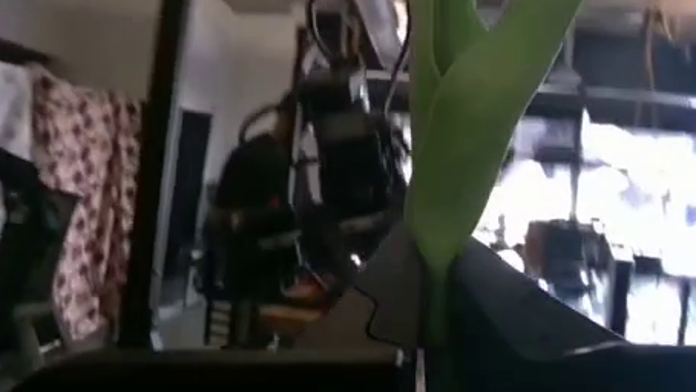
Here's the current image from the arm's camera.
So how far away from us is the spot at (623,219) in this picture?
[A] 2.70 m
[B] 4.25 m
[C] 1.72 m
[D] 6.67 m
[B]
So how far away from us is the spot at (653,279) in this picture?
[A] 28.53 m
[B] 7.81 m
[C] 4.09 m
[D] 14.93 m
[C]
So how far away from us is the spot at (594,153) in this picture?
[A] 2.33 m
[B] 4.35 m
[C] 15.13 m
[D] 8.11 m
[B]
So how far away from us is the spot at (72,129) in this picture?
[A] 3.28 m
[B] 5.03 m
[A]
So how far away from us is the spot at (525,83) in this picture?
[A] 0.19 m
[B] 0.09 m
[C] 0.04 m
[B]
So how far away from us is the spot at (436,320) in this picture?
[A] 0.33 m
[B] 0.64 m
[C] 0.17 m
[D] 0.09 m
[D]
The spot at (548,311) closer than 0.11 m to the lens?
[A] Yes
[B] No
[A]
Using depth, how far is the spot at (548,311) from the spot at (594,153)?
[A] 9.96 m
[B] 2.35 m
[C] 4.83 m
[C]
